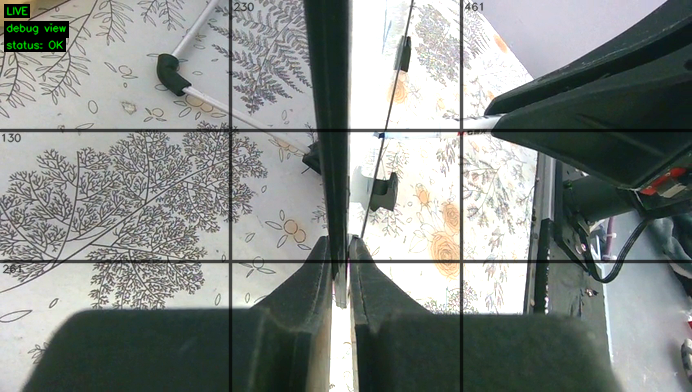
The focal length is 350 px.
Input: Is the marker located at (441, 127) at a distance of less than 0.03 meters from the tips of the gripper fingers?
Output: No.
